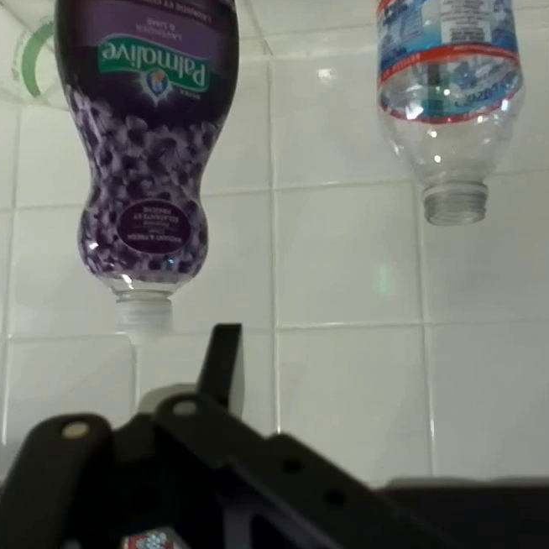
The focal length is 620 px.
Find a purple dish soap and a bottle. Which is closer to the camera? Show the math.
Purple dish soap: pixel (145, 13), depth ≈ 31.7 cm
Bottle: pixel (452, 82), depth ≈ 24.2 cm
Compare the depths: 24.2 < 31.7
Answer: bottle
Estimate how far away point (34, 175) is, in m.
0.516
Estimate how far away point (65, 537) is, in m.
0.084
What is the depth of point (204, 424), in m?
0.110
